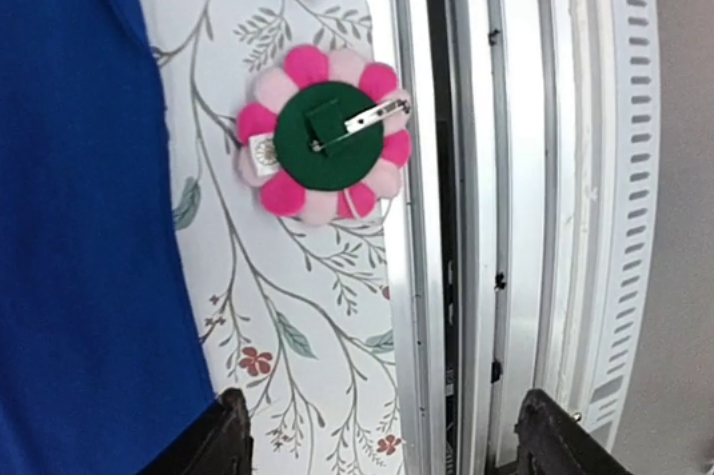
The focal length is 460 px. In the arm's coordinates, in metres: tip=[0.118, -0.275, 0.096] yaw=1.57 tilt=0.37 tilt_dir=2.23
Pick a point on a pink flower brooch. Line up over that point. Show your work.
Pink flower brooch: pixel (323, 135)
Where the gripper would land: (313, 257)
Offset right in the picture ≈ 0.003 m
Offset up in the picture ≈ 0.053 m
Picture right, in the arm's axes = (cos(yaw), sin(yaw)) = (cos(1.57), sin(1.57)) = (0.001, 1.000)
Picture up, in the arm's axes = (-sin(yaw), cos(yaw)) = (-1.000, 0.001)
Move = offset right × picture right + offset up × picture up = 0.003 × (0.001, 1.000) + 0.053 × (-1.000, 0.001) = (-0.053, 0.003) m
Goal = tip + move = (0.118, -0.275) + (-0.053, 0.003) = (0.065, -0.272) m
Length of the move = √((-0.053)² + 0.003²) = 0.053 m
Lined up already (within 0.02 m)? 0.053 ≥ 0.02, so no
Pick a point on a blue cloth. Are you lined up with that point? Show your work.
Blue cloth: pixel (83, 368)
Where the gripper would land: (313, 257)
Offset right in the picture ≈ -0.112 m
Offset up in the picture ≈ -0.047 m
Picture right, in the arm's axes = (cos(yaw), sin(yaw)) = (cos(1.57), sin(1.57)) = (0.001, 1.000)
Picture up, in the arm's axes = (-sin(yaw), cos(yaw)) = (-1.000, 0.001)
Move = offset right × picture right + offset up × picture up = -0.112 × (0.001, 1.000) + (-0.047) × (-1.000, 0.001) = (0.047, -0.112) m
Goal = tip + move = (0.118, -0.275) + (0.047, -0.112) = (0.165, -0.387) m
Length of the move = √(0.047² + (-0.112)²) = 0.121 m
Lined up (within 0.02 m)? 0.121 ≥ 0.02, so no
